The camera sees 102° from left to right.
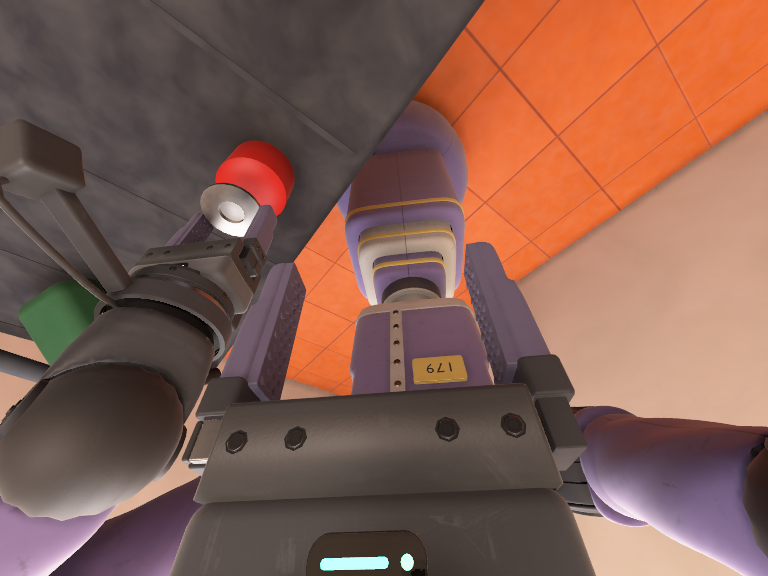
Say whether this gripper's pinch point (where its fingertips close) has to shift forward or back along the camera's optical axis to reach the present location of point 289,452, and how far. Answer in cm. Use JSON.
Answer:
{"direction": "back", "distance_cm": 6.7}

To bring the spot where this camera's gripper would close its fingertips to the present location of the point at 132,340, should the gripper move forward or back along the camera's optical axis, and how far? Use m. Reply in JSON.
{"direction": "forward", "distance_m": 0.021}

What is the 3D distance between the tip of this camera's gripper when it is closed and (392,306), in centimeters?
38.2

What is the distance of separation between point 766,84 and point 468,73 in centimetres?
89.5

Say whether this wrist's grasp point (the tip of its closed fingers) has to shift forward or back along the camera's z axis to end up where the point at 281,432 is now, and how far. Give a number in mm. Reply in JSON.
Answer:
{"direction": "back", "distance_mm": 64}

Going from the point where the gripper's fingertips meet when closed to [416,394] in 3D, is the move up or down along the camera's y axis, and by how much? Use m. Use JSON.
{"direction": "down", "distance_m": 0.032}

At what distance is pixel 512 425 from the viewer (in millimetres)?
61

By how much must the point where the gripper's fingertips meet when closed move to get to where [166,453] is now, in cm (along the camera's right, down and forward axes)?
(-9.9, 8.5, 1.3)

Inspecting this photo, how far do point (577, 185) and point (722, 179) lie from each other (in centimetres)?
39.6

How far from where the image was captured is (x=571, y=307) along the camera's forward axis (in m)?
1.197

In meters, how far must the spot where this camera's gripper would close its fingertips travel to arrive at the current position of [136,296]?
0.133

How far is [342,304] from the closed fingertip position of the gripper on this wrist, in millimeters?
1457

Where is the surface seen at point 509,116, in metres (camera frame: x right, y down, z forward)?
(0.394, -0.539, 0.971)

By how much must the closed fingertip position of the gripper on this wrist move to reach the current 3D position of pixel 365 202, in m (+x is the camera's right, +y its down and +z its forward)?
(-0.039, -0.177, 0.539)

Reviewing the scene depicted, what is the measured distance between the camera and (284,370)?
0.107 metres

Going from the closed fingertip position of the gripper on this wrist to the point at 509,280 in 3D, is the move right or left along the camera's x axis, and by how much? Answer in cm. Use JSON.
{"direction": "right", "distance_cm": 4.3}

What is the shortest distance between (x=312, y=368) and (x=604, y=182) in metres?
1.777

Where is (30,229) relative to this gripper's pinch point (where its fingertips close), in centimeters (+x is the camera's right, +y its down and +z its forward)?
(-14.9, -1.6, 0.1)

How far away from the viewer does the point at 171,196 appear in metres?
0.372

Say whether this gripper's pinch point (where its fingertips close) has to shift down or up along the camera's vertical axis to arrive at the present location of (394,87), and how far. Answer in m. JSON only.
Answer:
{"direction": "up", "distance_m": 0.184}
